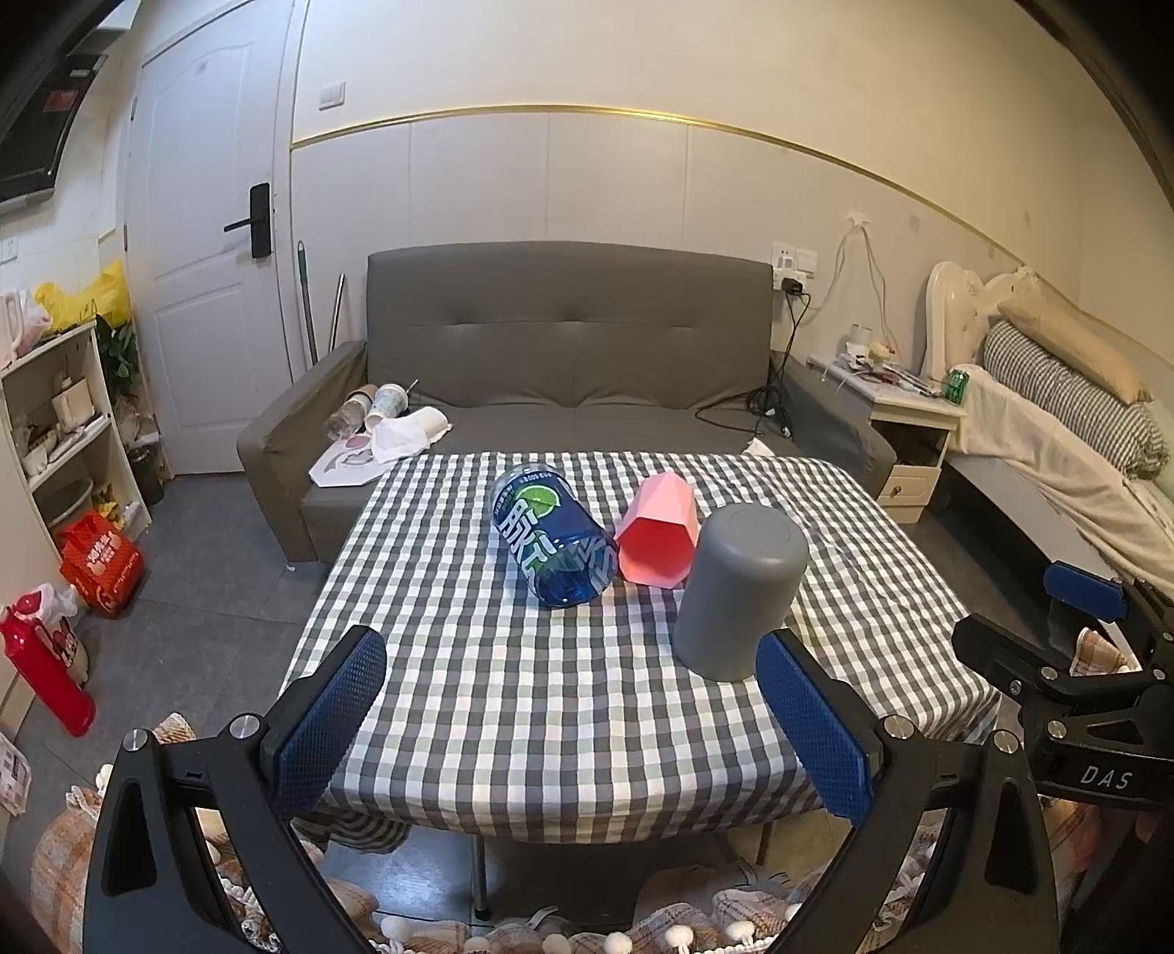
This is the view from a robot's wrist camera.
Prompt: Please tell me whether the checked tablecloth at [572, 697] or the pink faceted cup at [657, 539] is farther from the camera.
Response: the pink faceted cup

Prompt: How big is the blue plastic bottle along its longest side, in centimetres?
Response: 11.8 centimeters

Prompt: Who's closer to the camera, the grey cup at [737, 591] or the grey sofa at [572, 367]?
Response: the grey cup

Prompt: Can I get the width of the blue plastic bottle, in centimetres?
Response: 6.1 centimeters

